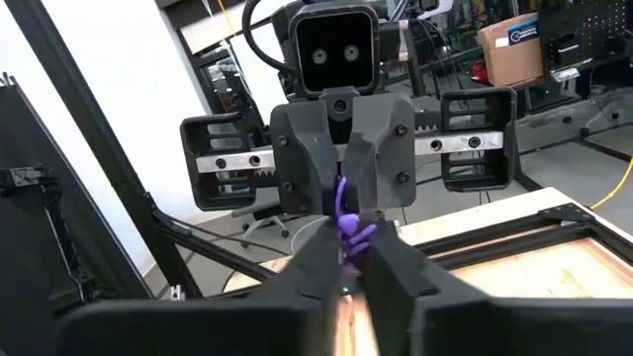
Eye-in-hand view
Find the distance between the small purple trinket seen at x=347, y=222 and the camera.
Roughly 10.3 centimeters.
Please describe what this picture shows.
A robot gripper with a camera module faces the viewer in a workshop, with a small purple object between its fingers and the blurry dark jaws of the gripper nearest the camera.
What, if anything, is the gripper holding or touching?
A small purple object.
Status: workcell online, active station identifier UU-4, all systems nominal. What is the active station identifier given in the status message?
UU-4
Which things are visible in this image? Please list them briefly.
A robotic gripper with a camera module, a small purple object, blurry dark gripper jaws, a wooden tabletop, black metal frame bars, a cardboard box and a yellow cable are visible.
